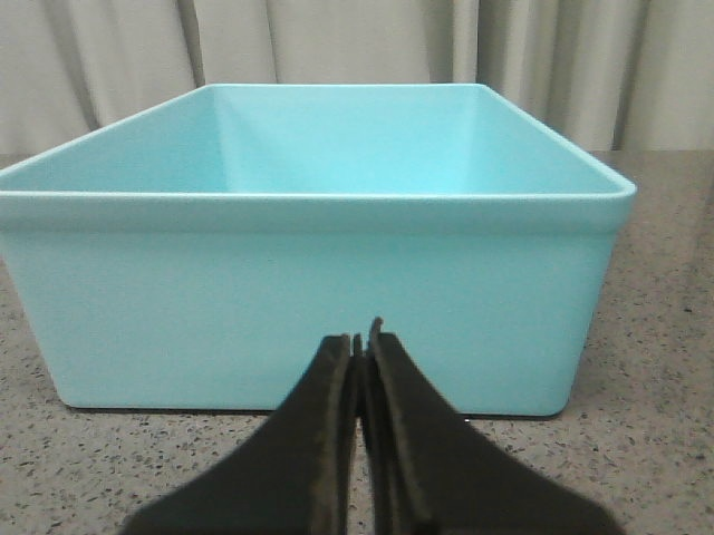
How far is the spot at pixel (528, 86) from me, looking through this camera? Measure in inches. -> 26.3 in.
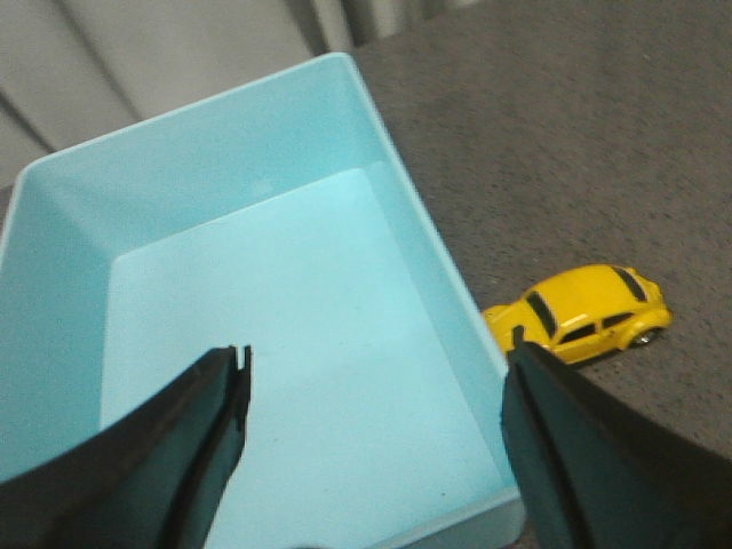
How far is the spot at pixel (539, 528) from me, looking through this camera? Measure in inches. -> 3.8 in.
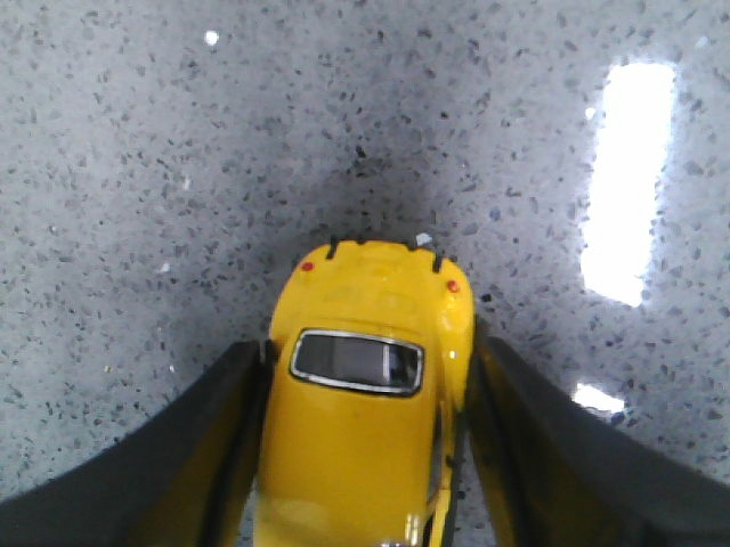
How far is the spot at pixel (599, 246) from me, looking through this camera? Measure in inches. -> 5.1 in.
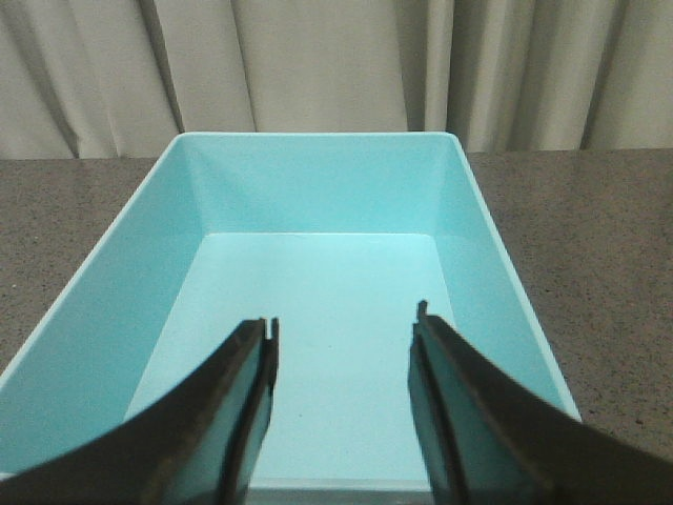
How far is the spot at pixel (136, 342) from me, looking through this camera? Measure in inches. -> 13.4 in.
